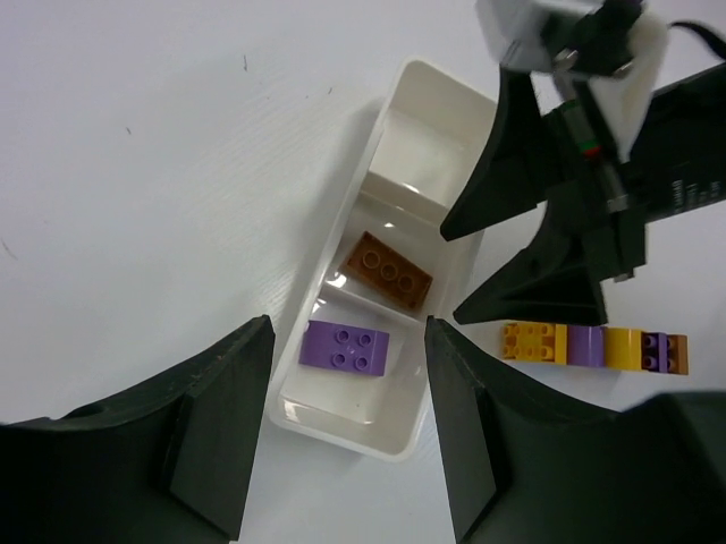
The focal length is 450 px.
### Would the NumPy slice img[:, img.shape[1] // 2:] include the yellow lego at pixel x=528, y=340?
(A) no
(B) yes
B

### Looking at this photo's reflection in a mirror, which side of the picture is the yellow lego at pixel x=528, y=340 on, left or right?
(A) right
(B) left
B

